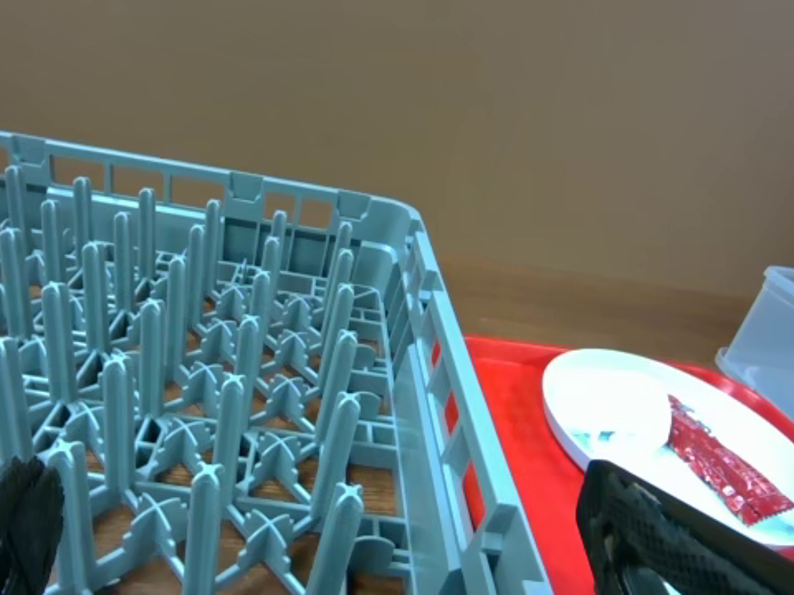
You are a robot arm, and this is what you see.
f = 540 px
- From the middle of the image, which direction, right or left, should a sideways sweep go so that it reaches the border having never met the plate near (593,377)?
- left
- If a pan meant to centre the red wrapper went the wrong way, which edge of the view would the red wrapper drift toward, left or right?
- right
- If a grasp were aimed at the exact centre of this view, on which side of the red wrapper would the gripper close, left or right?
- left
